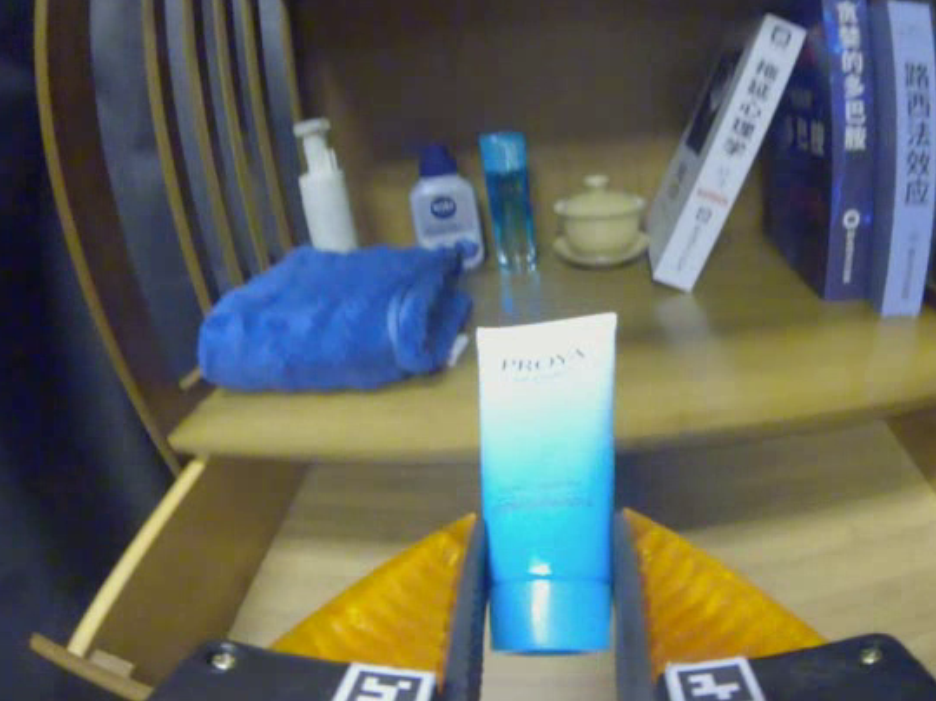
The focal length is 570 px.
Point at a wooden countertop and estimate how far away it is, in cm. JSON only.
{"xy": [784, 354], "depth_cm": 33.5}
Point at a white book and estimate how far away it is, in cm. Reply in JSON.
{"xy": [723, 155], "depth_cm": 39.0}
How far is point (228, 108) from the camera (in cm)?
37.7
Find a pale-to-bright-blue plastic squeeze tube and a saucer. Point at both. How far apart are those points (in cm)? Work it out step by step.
Pale-to-bright-blue plastic squeeze tube: at (547, 467), depth: about 14.3 cm
Saucer: at (601, 257), depth: about 49.7 cm
Offset in the image plane: about 10.8 cm
Depth offset = 49.7 - 14.3 = 35.4 cm
Distance = sqrt(offset in the image plane^2 + depth offset^2) = sqrt(10.8^2 + 35.4^2) = 37.0 cm
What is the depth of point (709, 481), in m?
0.382
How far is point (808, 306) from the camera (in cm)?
39.5
